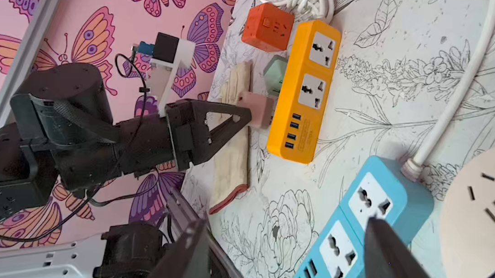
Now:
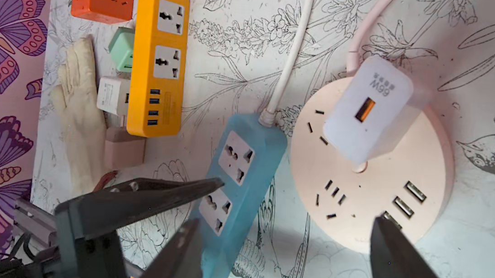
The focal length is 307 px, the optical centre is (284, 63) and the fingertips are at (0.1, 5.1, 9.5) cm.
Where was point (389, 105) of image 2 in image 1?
out of view
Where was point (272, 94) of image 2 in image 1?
[420, 144]
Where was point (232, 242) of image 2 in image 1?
out of view
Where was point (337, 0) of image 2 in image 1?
out of view
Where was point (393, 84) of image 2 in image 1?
out of view
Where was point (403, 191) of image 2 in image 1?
out of view
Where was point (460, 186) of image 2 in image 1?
out of view
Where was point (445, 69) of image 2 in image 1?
out of view
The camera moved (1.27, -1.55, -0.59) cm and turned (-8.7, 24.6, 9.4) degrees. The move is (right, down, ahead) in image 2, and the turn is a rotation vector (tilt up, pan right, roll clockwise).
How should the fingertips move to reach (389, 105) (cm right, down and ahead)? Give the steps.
In image 1: out of view, so can't triangulate
Depth by eye ≈ 15.1 cm
Right of the camera ≈ 5.2 cm
Down from the camera ≈ 1.9 cm
From the fingertips = (right, down, depth) - fingertips = (5.2, 1.9, 15.1) - (0.1, 5.1, 9.5) = (5.1, -3.2, 5.6) cm
Between the fingers? no
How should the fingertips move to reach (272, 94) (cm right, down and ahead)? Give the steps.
In image 1: (420, 144)
Lens distortion: small, but non-square pixels can throw off triangulation
Depth by eye ≈ 28.1 cm
Right of the camera ≈ -1.2 cm
Down from the camera ≈ 2.6 cm
From the fingertips = (right, down, depth) - fingertips = (-1.2, 2.6, 28.1) - (0.1, 5.1, 9.5) = (-1.3, -2.5, 18.6) cm
Between the fingers? no
